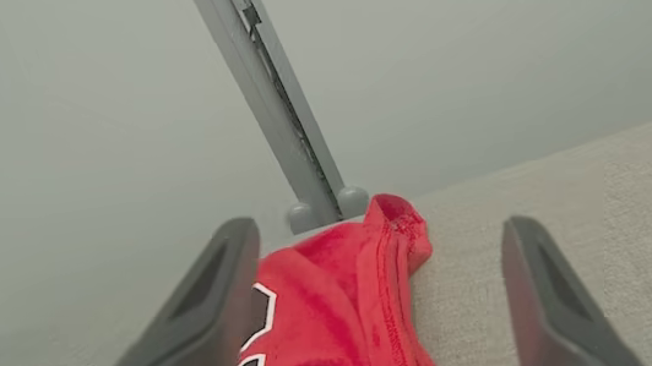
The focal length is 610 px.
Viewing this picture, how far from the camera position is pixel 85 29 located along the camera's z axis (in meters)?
0.688

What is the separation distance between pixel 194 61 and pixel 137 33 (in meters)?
0.067

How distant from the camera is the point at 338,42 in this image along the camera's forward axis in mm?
666

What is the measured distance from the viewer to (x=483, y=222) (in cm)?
35.6

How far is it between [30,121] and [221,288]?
74.6 cm

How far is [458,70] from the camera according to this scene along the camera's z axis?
26.19 inches

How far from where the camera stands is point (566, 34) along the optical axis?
63.3 centimetres

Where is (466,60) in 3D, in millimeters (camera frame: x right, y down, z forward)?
(156, -136, 659)

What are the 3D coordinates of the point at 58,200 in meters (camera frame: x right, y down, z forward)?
(-0.340, 0.022, 0.796)

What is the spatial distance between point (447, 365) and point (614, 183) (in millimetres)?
157

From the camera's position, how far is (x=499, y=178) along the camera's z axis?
40.1 cm

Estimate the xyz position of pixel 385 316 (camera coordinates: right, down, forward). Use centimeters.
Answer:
(2.6, 5.8, 26.1)

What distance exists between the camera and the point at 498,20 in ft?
2.081

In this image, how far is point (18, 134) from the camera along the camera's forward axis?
755 millimetres

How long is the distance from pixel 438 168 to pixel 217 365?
661 millimetres

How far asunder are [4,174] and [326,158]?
0.406 m

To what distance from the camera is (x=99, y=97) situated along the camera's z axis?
724 millimetres
